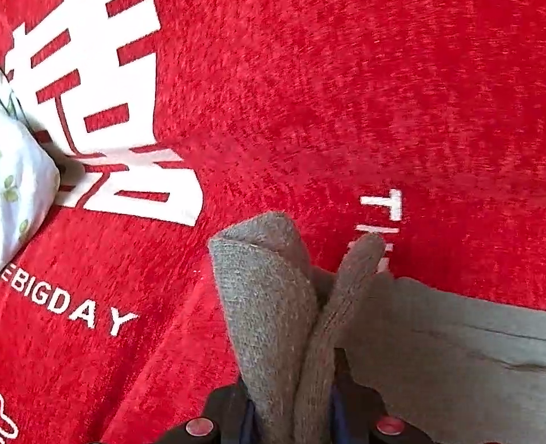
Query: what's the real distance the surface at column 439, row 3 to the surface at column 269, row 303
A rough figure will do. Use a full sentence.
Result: A straight line from the surface at column 439, row 3 to the surface at column 269, row 303 would be 158mm long.
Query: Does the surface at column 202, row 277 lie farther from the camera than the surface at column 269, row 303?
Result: Yes.
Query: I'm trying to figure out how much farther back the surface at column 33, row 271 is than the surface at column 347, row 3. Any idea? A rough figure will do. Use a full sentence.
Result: The depth of the surface at column 33, row 271 exceeds that of the surface at column 347, row 3 by 168mm.
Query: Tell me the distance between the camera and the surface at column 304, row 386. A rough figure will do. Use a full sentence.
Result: The z-distance from the camera to the surface at column 304, row 386 is 104mm.
